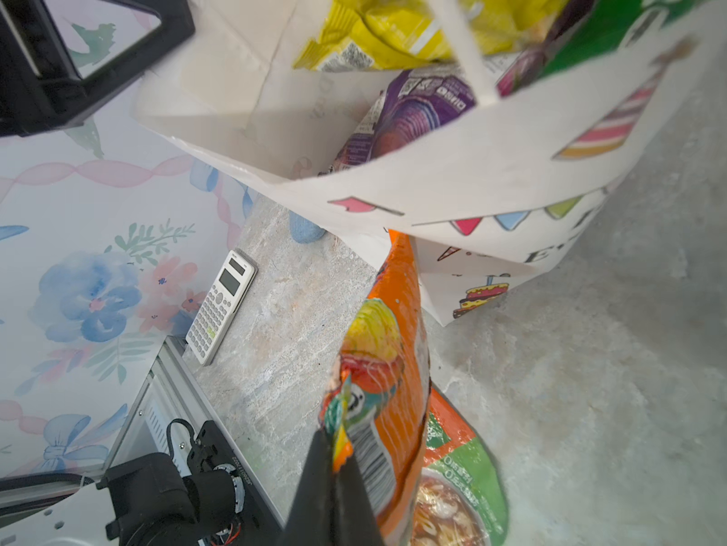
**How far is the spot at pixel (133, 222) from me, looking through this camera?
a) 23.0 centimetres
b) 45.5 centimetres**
b)

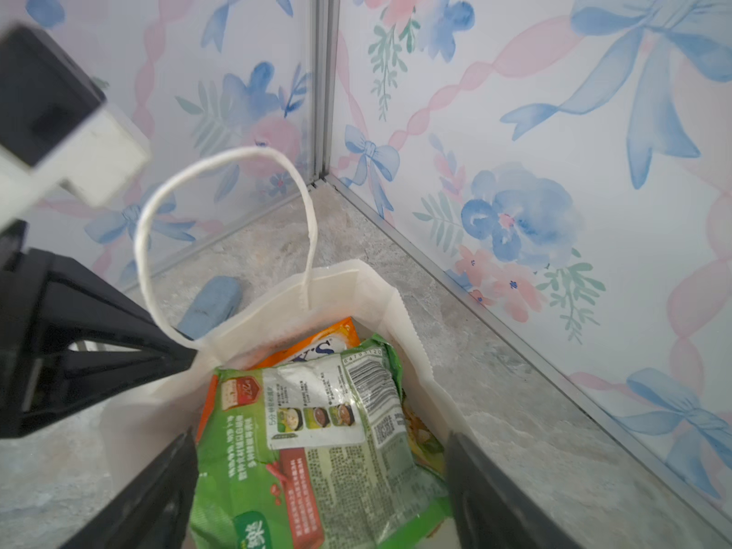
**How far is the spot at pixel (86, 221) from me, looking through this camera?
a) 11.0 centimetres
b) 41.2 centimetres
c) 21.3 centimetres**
b)

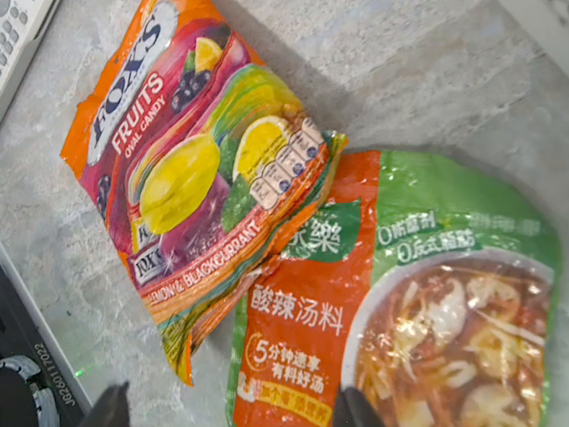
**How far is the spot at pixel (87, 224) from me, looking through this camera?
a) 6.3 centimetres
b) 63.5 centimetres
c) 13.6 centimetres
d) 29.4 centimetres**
d)

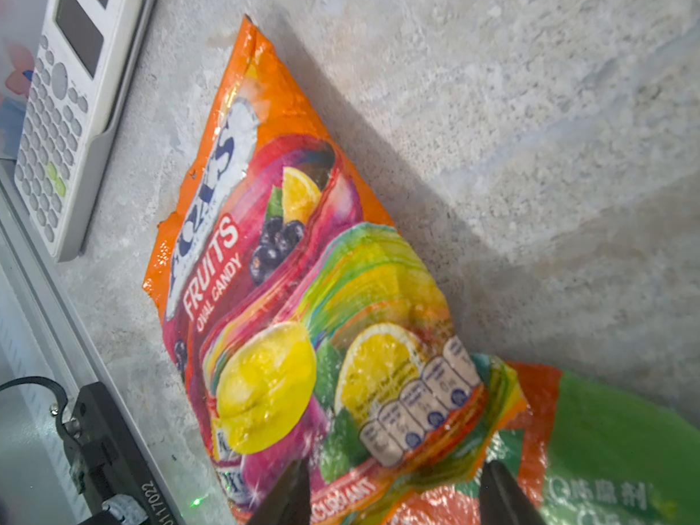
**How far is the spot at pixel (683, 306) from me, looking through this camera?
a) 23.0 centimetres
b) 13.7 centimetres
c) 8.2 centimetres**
c)

